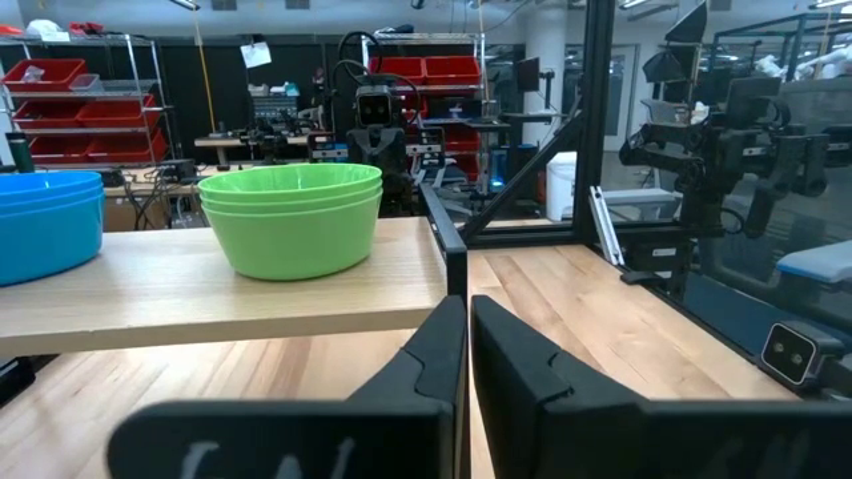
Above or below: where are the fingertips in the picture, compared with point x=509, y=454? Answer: above
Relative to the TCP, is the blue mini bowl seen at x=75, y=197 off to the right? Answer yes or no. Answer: no
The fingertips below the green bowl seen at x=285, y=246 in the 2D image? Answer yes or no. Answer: yes
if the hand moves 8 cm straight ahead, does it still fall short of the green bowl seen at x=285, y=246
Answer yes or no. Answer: yes
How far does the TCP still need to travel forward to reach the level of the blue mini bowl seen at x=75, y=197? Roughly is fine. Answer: ~18 cm
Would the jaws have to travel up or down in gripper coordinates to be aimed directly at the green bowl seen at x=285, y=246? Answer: down
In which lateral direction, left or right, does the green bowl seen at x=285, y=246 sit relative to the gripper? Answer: left
